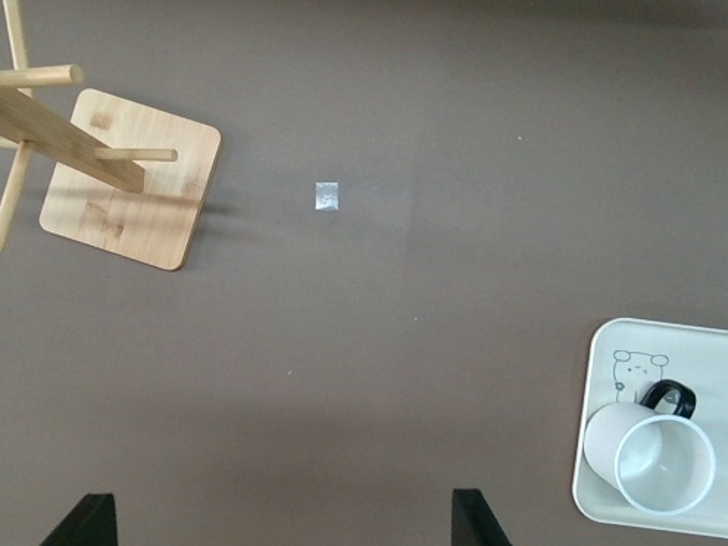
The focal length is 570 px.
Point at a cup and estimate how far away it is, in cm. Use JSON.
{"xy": [653, 455], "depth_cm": 59.4}
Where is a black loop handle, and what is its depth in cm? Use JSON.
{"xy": [680, 393], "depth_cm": 55.7}
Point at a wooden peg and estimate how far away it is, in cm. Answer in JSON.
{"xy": [62, 75], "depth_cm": 28.1}
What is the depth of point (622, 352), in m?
0.61
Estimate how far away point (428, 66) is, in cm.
61.7
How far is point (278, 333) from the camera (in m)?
0.62
